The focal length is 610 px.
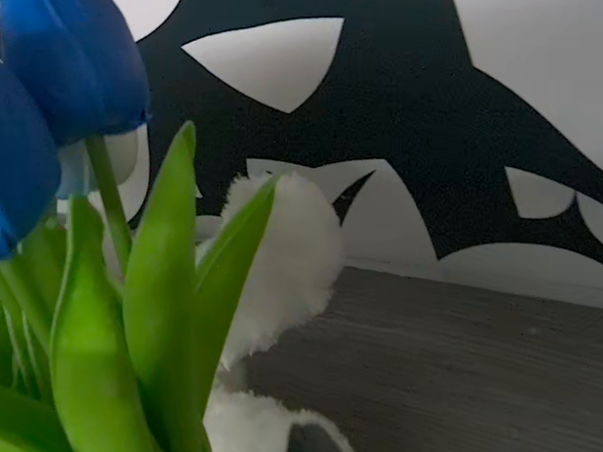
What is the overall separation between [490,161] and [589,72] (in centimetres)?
7.1

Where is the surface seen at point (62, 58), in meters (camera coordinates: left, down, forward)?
(0.049, -0.032, 0.116)

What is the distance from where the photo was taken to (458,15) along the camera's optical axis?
0.308 m

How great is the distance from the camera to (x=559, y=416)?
34.9cm

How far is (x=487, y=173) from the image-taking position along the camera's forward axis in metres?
0.372

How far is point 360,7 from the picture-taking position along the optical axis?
1.056ft

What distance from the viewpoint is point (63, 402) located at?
0.410 ft

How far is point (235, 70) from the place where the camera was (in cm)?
38.7

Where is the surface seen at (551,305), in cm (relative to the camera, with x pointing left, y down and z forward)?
(-12.6, 3.5, 38.4)

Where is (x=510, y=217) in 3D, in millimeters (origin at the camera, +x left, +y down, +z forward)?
(-111, -8, 389)

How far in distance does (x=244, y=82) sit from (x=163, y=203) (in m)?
0.270

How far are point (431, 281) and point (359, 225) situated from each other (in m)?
0.057

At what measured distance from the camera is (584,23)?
29.2 centimetres

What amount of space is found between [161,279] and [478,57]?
0.234 meters

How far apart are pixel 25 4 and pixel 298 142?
304mm

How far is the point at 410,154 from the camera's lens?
383 millimetres

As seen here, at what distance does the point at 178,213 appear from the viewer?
0.136m
